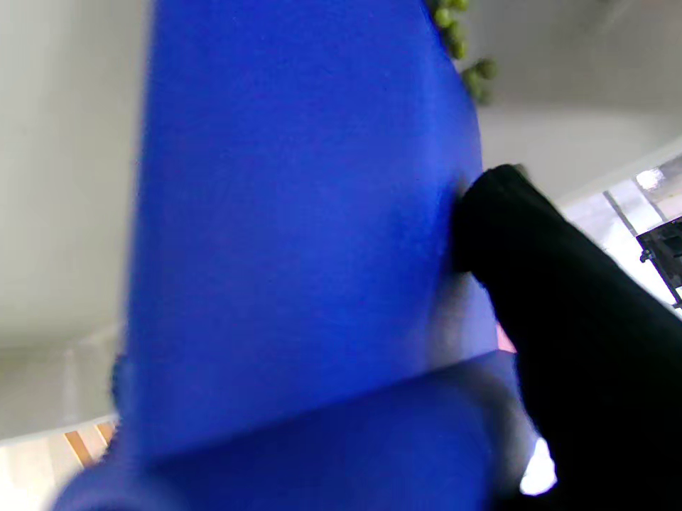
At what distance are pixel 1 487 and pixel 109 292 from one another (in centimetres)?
29.6

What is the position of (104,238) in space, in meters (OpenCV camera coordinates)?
(-0.075, -0.006, 0.122)

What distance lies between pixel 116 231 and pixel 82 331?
8.6 cm

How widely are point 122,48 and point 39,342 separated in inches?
6.18

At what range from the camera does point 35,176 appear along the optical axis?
9.1cm

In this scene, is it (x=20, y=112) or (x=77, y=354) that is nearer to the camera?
(x=20, y=112)

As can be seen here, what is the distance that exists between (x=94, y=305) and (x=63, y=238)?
0.06 meters

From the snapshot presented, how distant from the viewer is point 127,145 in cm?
9.3

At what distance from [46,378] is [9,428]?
0.079 feet

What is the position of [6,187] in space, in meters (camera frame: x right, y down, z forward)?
(-0.080, -0.016, 0.091)

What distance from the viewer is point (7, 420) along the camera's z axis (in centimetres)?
16.9

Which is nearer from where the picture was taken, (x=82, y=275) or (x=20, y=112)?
(x=20, y=112)

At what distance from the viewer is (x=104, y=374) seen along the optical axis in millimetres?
196

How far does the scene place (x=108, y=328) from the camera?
185 mm

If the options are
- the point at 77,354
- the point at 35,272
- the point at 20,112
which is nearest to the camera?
the point at 20,112

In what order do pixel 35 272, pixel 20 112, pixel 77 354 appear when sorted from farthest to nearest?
pixel 77 354 → pixel 35 272 → pixel 20 112

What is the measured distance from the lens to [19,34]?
0.06 meters

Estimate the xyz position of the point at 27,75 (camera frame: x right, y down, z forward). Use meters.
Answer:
(-0.057, -0.033, 0.070)

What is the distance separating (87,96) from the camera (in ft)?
0.26

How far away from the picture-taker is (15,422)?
171 millimetres

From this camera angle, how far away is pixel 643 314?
61mm

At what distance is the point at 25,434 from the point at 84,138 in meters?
0.17
